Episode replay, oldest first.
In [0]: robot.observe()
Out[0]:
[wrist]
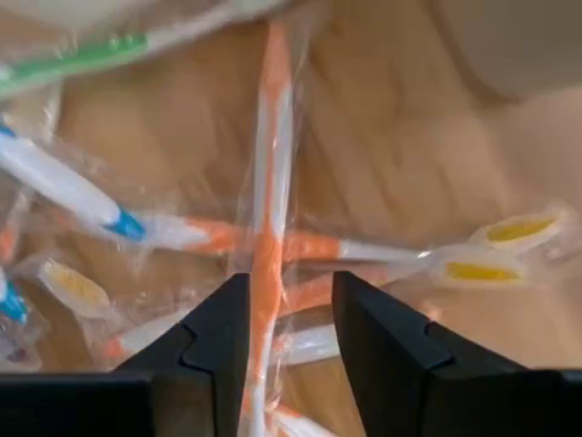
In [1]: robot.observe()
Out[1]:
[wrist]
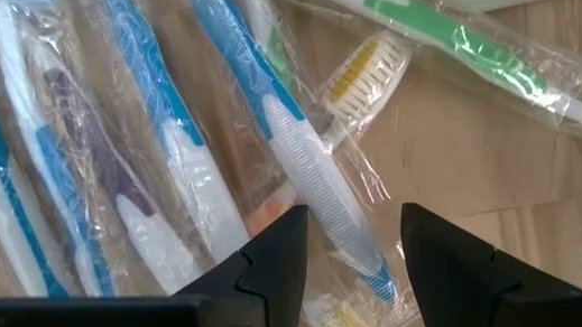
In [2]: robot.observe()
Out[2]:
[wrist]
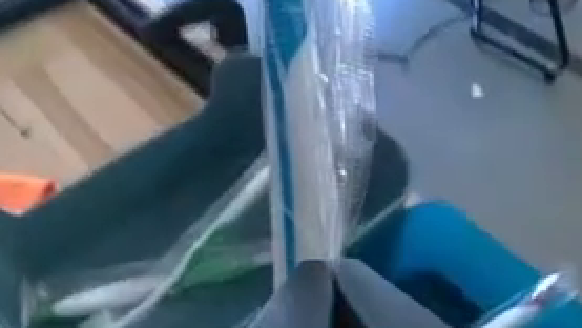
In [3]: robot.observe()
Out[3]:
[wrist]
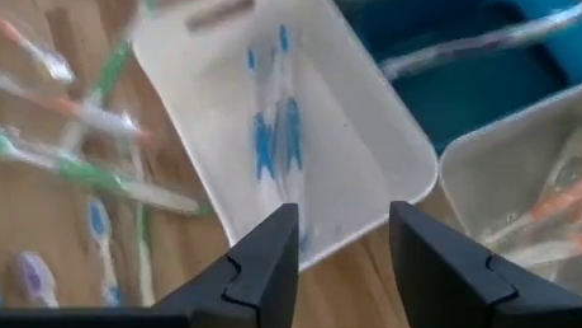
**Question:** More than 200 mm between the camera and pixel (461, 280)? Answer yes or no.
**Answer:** No

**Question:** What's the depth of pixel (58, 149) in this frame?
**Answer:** Approximately 331 mm

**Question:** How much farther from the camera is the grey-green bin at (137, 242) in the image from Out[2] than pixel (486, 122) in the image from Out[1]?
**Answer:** 279 mm

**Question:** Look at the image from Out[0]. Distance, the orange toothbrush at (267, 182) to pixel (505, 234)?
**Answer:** Approximately 91 mm

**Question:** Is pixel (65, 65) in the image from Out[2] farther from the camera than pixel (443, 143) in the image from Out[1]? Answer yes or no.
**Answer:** Yes

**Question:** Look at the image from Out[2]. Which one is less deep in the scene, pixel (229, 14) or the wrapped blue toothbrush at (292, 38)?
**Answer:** The wrapped blue toothbrush at (292, 38)

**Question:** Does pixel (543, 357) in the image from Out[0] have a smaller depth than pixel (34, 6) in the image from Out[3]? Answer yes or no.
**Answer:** Yes

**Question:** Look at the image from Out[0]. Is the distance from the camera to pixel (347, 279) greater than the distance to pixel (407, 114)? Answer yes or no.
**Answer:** No

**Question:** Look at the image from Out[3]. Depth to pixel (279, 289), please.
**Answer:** Approximately 75 mm

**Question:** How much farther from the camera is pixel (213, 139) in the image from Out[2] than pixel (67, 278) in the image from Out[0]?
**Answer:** 264 mm

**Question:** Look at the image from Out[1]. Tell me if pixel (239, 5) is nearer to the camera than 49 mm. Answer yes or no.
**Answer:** No

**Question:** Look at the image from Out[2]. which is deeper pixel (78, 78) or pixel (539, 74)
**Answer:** Pixel (539, 74)

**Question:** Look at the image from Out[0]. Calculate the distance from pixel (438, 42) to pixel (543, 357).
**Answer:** Approximately 128 mm

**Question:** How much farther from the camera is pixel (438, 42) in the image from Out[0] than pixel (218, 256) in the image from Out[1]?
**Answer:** 34 mm

